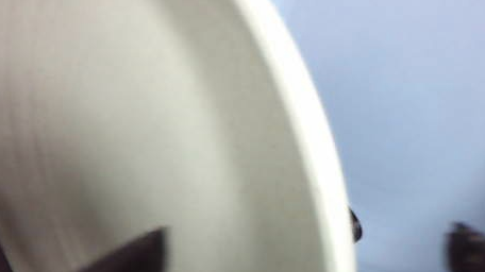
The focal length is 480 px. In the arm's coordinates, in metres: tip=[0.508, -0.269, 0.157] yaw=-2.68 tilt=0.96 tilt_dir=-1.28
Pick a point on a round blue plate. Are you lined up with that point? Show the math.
Round blue plate: pixel (461, 79)
Where the gripper would land if it went straight down: (308, 240)
Offset right in the picture ≈ 0.074 m
Offset up in the picture ≈ 0.090 m
Picture right, in the arm's axes = (cos(yaw), sin(yaw)) = (cos(-2.68), sin(-2.68)) = (-0.895, -0.445)
Picture up, in the arm's axes = (-sin(yaw), cos(yaw)) = (0.445, -0.895)
Move = offset right × picture right + offset up × picture up = 0.074 × (-0.895, -0.445) + 0.090 × (0.445, -0.895) = (-0.026, -0.113) m
Target = tip + move = (0.508, -0.269) + (-0.026, -0.113) = (0.482, -0.382) m
Length of the move = √((-0.026)² + (-0.113)²) = 0.116 m
Lined up (within 0.02 m)? 0.116 ≥ 0.02, so no
